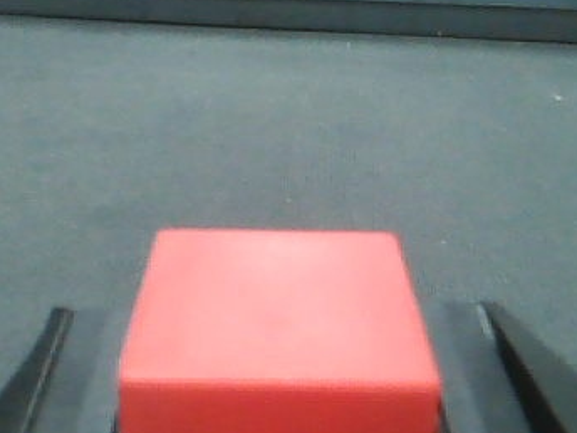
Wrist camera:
Estimate the distance from the camera to the spot at pixel (421, 371). Give it in meters. Answer in JSON. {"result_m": 0.089}
What depth would a depth sensor at the camera report for the spot at pixel (19, 193) (meters)? Answer in JSON. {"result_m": 0.604}
Locate a dark mat and estimate the distance from the camera (meters). Answer in JSON. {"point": [233, 146], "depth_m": 0.687}
